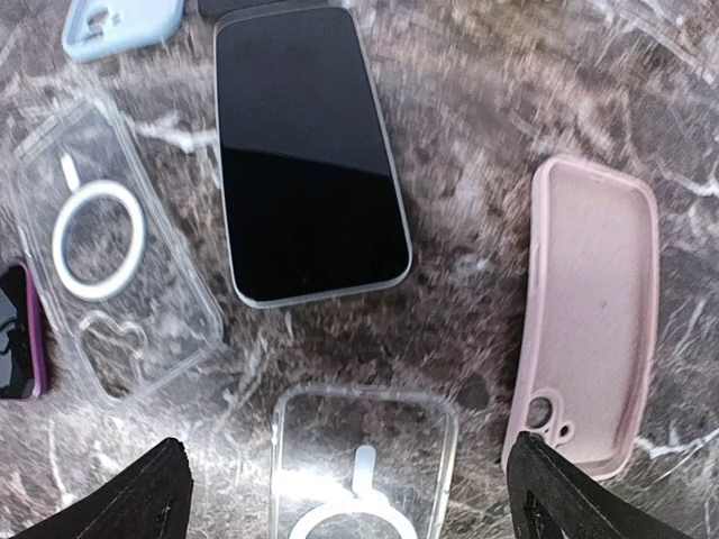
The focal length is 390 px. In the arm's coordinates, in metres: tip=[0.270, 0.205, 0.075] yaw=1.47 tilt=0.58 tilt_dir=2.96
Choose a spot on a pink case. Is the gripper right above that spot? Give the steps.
Pink case: pixel (590, 314)
Spot straight below the gripper: (343, 414)
Error right in the picture ≈ 0.116 m
Error up in the picture ≈ 0.039 m
Picture right, in the arm's axes = (cos(yaw), sin(yaw)) = (cos(1.47), sin(1.47)) = (0.101, 0.995)
Picture up, in the arm's axes = (-sin(yaw), cos(yaw)) = (-0.995, 0.101)
Move = error right * picture right + error up * picture up = 0.116 * (0.101, 0.995) + 0.039 * (-0.995, 0.101) = (-0.027, 0.119) m
Goal = tip + move = (0.270, 0.205) + (-0.027, 0.119) = (0.243, 0.324) m
Length of the move = sqrt((-0.027)^2 + 0.119^2) = 0.122 m
Lined up (within 0.02 m)? 0.122 >= 0.02, so no
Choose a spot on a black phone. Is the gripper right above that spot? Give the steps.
Black phone: pixel (309, 157)
Spot straight below the gripper: (343, 414)
Error right in the picture ≈ -0.014 m
Error up in the picture ≈ 0.106 m
Picture right, in the arm's axes = (cos(yaw), sin(yaw)) = (cos(1.47), sin(1.47)) = (0.101, 0.995)
Picture up, in the arm's axes = (-sin(yaw), cos(yaw)) = (-0.995, 0.101)
Move = error right * picture right + error up * picture up = -0.014 * (0.101, 0.995) + 0.106 * (-0.995, 0.101) = (-0.107, -0.003) m
Goal = tip + move = (0.270, 0.205) + (-0.107, -0.003) = (0.163, 0.202) m
Length of the move = sqrt((-0.107)^2 + (-0.003)^2) = 0.107 m
Lined up (within 0.02 m)? 0.107 >= 0.02, so no
